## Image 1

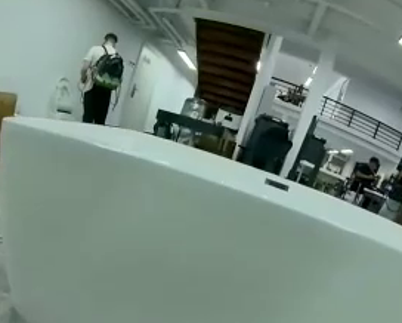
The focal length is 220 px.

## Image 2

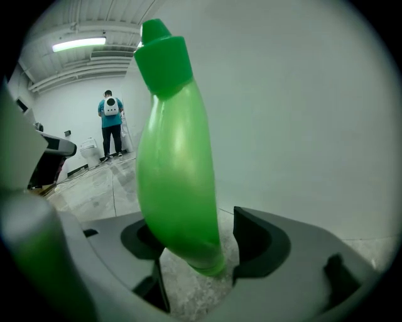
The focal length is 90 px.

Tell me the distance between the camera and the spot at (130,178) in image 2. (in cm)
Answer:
44.6 centimetres
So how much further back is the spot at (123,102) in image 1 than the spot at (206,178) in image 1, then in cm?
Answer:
479.1 centimetres
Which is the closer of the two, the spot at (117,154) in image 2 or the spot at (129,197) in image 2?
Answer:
the spot at (129,197) in image 2
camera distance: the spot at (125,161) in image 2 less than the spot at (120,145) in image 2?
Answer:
yes
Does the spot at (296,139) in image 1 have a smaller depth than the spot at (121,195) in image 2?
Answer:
no
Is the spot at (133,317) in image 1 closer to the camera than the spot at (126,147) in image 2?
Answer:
yes
